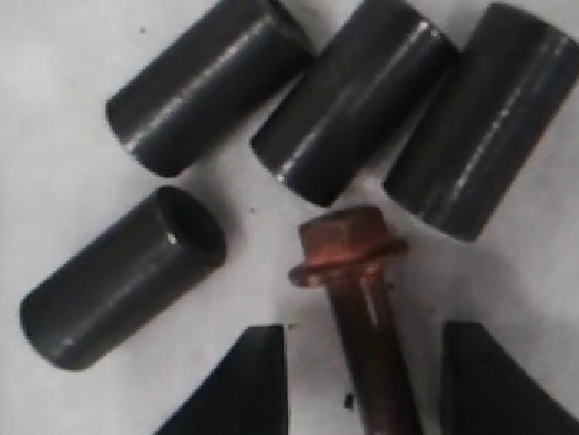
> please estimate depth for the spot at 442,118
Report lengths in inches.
4.1 in.
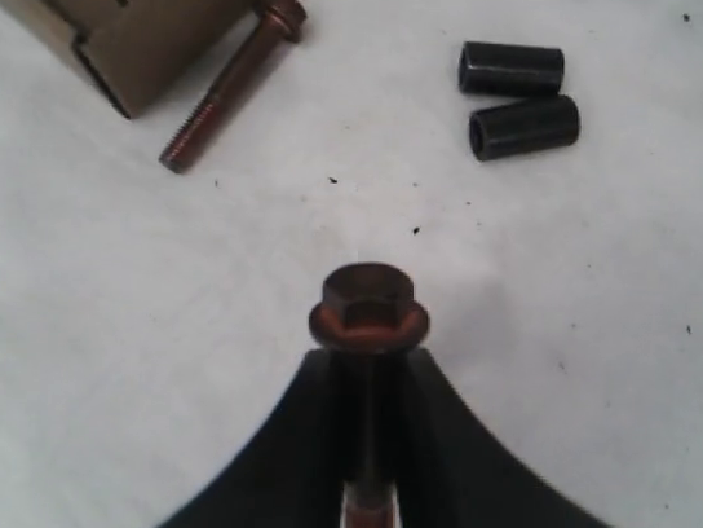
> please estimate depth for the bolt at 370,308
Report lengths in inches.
3.9 in.
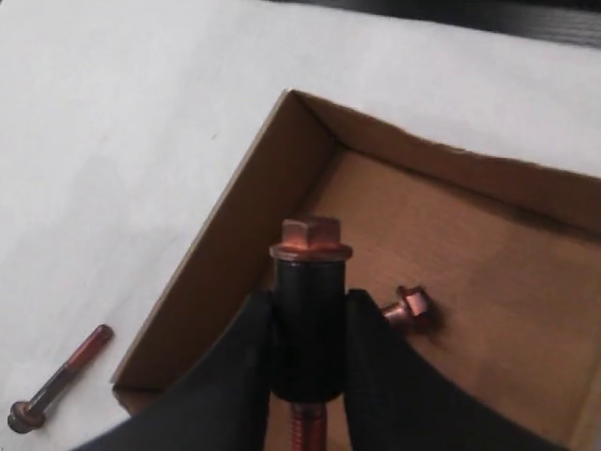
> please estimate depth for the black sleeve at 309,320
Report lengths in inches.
4.1 in.
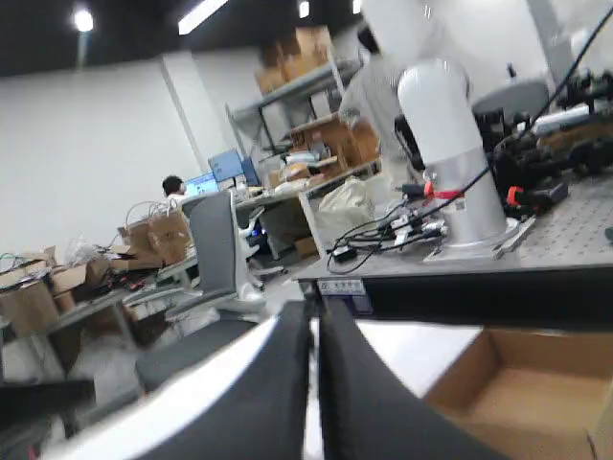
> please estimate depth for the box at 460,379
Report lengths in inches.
16.9 in.
